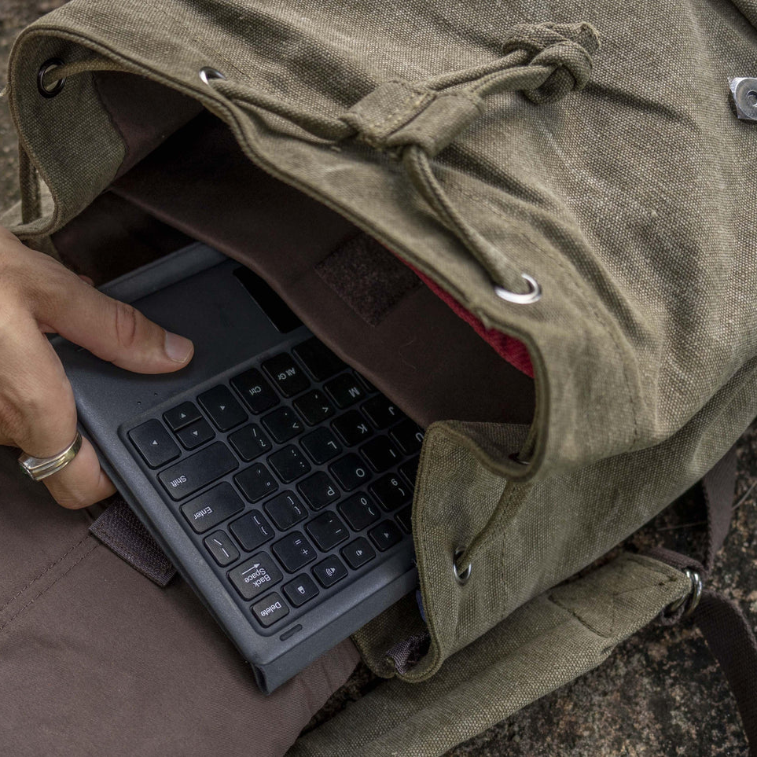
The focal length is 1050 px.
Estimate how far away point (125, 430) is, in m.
0.414
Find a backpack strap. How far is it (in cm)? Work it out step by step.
Pixel: (564, 652)
Edges: (287, 755), (727, 598)
Size in the image = sqrt((727 - 287)**2 + (755 - 598)**2) = 467 px
Physical size ~ 20.6 cm
Distance = focal length * physical size / size in the image = 1050 * 20.6 / 467 = 46.3 cm
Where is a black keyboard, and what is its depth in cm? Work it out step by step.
Pixel: (286, 479)
Edges: (156, 408), (411, 545)
Size in the image = sqrt((411 - 156)**2 + (545 - 408)**2) = 289 px
Physical size ~ 11.6 cm
Distance = focal length * physical size / size in the image = 1050 * 11.6 / 289 = 42.1 cm
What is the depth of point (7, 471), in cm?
43.4
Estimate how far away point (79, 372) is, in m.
0.421
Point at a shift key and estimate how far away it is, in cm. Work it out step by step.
Pixel: (197, 471)
Edges: (163, 486), (230, 453)
Size in the image = sqrt((230 - 163)**2 + (486 - 453)**2) = 75 px
Physical size ~ 2.9 cm
Distance = focal length * physical size / size in the image = 1050 * 2.9 / 75 = 40.6 cm
